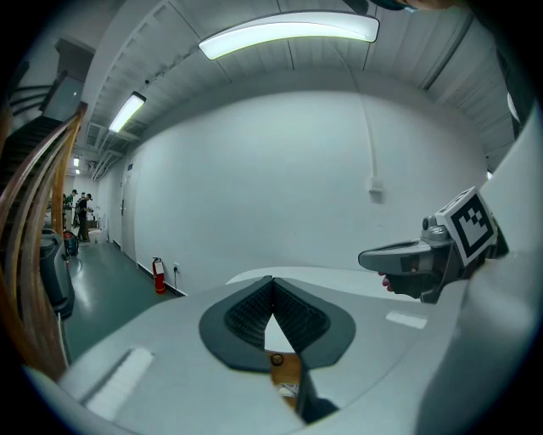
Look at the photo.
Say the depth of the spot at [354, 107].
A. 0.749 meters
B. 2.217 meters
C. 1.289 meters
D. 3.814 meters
A.
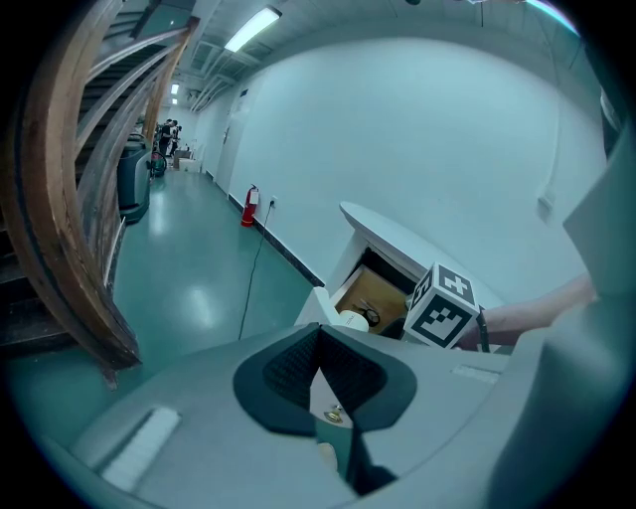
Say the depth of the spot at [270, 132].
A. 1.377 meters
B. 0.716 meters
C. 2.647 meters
A.
